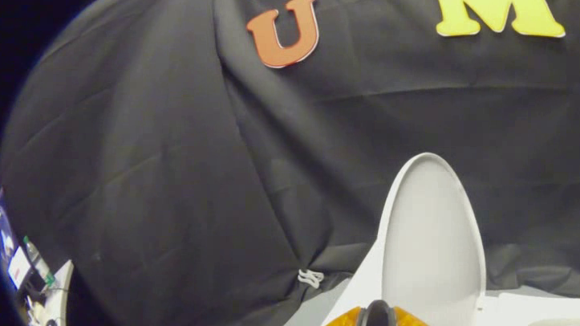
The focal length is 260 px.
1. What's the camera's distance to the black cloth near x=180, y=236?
~98.6 centimetres
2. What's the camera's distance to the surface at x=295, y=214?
~124.4 centimetres
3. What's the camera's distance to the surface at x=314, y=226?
~124.2 centimetres
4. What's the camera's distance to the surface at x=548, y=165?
~52.8 centimetres
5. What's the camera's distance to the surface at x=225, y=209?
~109.7 centimetres
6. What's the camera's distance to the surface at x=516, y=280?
~71.9 centimetres
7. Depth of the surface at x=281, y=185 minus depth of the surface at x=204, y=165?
~16.8 centimetres
